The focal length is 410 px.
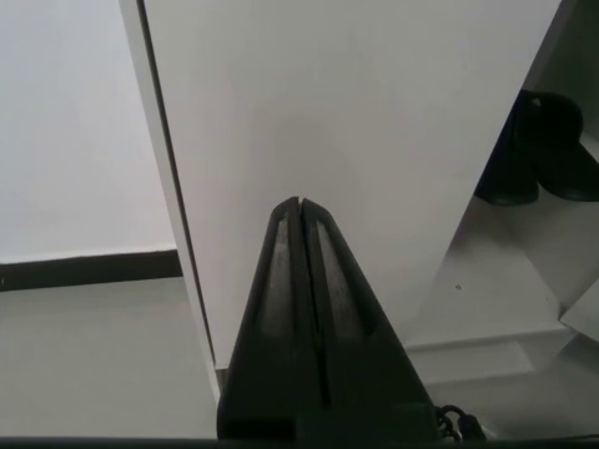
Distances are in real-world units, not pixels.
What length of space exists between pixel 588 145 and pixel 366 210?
34.9 cm

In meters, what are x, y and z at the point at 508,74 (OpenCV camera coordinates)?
(0.134, -0.097, 0.276)

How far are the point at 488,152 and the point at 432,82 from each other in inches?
3.41

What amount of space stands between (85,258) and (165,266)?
138 mm

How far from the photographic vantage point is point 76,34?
1.496ft

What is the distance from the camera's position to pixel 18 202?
599 millimetres

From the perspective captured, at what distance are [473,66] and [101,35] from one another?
1.347 feet

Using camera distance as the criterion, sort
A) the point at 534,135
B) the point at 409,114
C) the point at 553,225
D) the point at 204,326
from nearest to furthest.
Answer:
the point at 409,114 < the point at 204,326 < the point at 534,135 < the point at 553,225

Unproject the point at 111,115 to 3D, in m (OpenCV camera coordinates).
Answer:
(-0.251, -0.146, 0.529)

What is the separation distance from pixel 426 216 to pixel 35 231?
2.003 feet

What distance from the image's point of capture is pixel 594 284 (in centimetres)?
51.6

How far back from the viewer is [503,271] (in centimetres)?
63.9

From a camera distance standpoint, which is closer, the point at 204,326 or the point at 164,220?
the point at 204,326

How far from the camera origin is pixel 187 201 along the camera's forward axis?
290 mm

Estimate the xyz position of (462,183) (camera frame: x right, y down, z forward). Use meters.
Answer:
(0.130, -0.033, 0.340)

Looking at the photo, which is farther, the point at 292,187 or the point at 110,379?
the point at 110,379

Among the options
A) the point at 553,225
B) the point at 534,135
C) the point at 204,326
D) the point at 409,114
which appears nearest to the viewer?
the point at 409,114

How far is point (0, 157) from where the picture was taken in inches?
21.38

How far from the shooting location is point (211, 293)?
14.56 inches

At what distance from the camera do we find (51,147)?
1.793 ft

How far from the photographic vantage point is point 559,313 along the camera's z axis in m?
0.591

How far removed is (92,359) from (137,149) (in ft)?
1.160

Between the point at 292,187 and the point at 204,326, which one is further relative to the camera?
the point at 204,326
